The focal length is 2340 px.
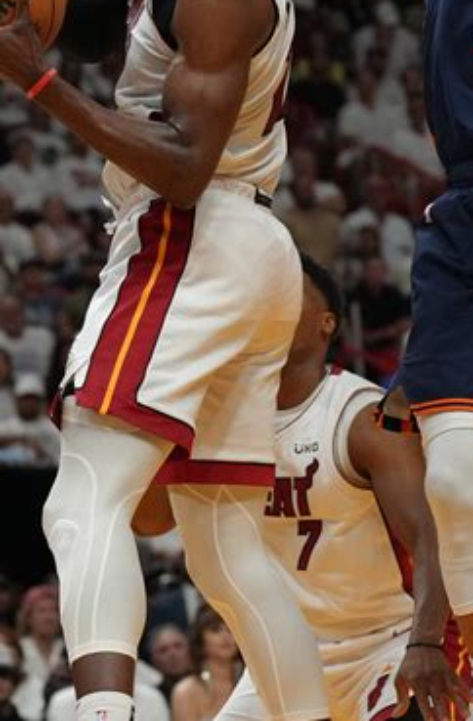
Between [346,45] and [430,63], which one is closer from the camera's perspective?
[430,63]

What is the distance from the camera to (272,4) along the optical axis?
19.6 feet

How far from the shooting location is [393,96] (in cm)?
2130

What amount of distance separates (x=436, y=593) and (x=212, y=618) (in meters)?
5.64

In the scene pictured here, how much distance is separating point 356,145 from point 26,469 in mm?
6711

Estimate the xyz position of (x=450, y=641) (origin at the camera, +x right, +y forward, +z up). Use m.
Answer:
(0.62, 6.80, -0.82)

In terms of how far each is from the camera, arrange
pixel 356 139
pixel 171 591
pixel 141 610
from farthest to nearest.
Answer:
pixel 356 139 → pixel 171 591 → pixel 141 610

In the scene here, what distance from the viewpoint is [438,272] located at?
6092 millimetres

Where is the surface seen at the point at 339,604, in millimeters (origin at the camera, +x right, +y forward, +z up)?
(308, 7037, -731)

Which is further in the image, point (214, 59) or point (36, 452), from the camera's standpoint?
point (36, 452)

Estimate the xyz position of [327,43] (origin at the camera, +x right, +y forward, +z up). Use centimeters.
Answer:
(86, 2203, 299)

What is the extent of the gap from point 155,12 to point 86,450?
3.74 ft

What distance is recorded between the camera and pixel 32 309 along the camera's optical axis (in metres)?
16.8

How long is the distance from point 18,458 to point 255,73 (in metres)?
9.32

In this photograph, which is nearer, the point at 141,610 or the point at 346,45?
the point at 141,610

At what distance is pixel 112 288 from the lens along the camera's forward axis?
5920 mm

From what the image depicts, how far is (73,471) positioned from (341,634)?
1570 mm

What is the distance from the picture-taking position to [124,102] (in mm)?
6073

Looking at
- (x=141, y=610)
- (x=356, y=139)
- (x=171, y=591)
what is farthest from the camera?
(x=356, y=139)

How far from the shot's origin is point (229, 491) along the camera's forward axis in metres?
6.07

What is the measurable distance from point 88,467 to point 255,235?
746 mm

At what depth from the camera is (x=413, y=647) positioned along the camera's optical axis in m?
6.35

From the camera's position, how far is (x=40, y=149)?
19.2 m
